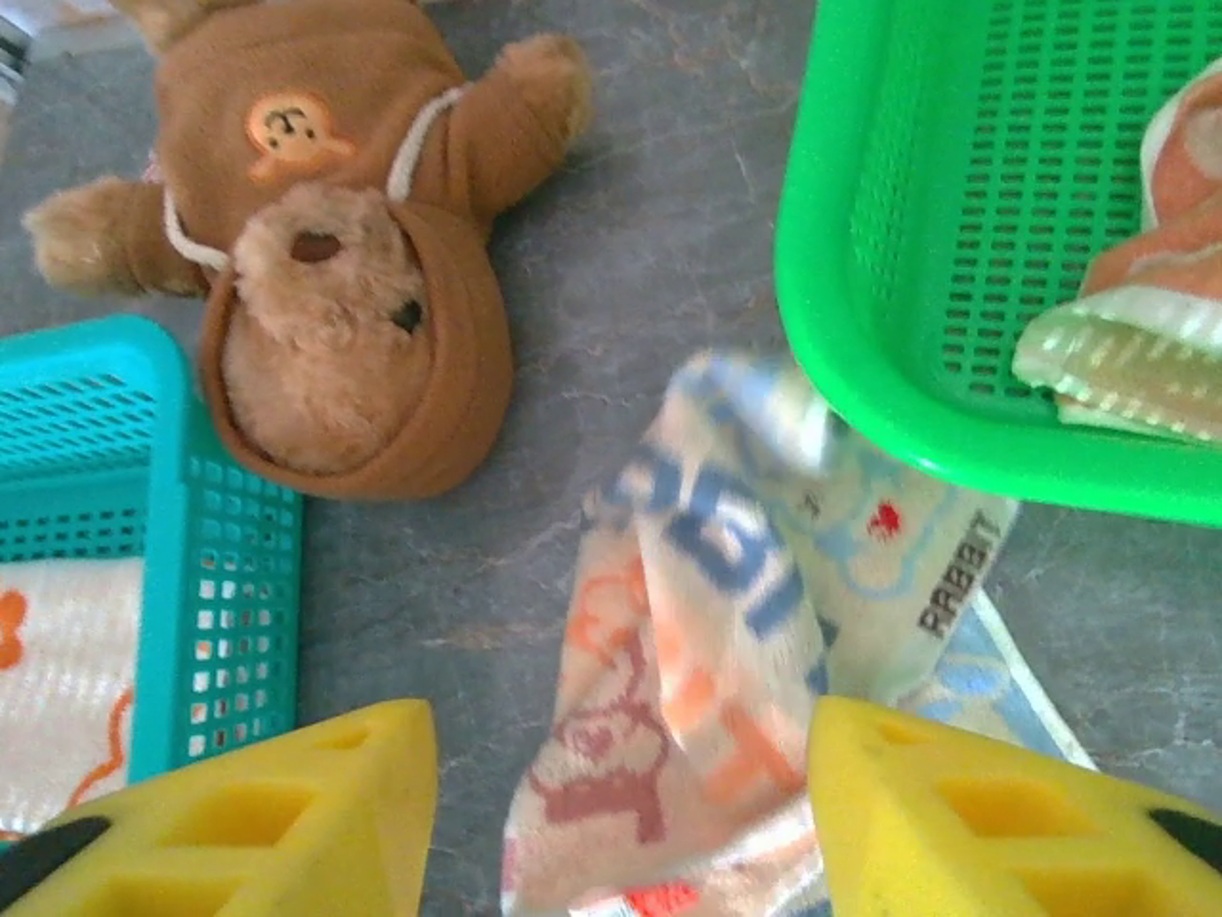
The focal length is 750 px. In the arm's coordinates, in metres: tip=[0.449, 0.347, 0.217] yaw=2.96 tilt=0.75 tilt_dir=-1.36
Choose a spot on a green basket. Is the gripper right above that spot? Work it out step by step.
Green basket: pixel (841, 287)
Where the gripper would land: (782, 668)
Error right in the picture ≈ 0.027 m
Error up in the picture ≈ 0.100 m
Picture right, in the arm's axes = (cos(yaw), sin(yaw)) = (cos(2.96), sin(2.96)) = (-0.984, 0.181)
Picture up, in the arm's axes = (-sin(yaw), cos(yaw)) = (-0.181, -0.984)
Move = error right · picture right + error up · picture up = 0.027 · (-0.984, 0.181) + 0.100 · (-0.181, -0.984) = (-0.045, -0.094) m
Goal = tip + move = (0.449, 0.347) + (-0.045, -0.094) = (0.404, 0.253) m
Length of the move = √((-0.045)² + (-0.094)²) = 0.104 m
Lined up (within 0.02 m)? 0.104 ≥ 0.02, so no
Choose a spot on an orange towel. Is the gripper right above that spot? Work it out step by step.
Orange towel: pixel (1146, 287)
Where the gripper would land: (782, 668)
Error right in the picture ≈ 0.111 m
Error up in the picture ≈ 0.107 m
Picture right, in the arm's axes = (cos(yaw), sin(yaw)) = (cos(2.96), sin(2.96)) = (-0.984, 0.181)
Picture up, in the arm's axes = (-sin(yaw), cos(yaw)) = (-0.181, -0.984)
Move = error right · picture right + error up · picture up = 0.111 · (-0.984, 0.181) + 0.107 · (-0.181, -0.984) = (-0.129, -0.085) m
Goal = tip + move = (0.449, 0.347) + (-0.129, -0.085) = (0.320, 0.262) m
Length of the move = √((-0.129)² + (-0.085)²) = 0.154 m
Lined up (within 0.02 m)? 0.154 ≥ 0.02, so no
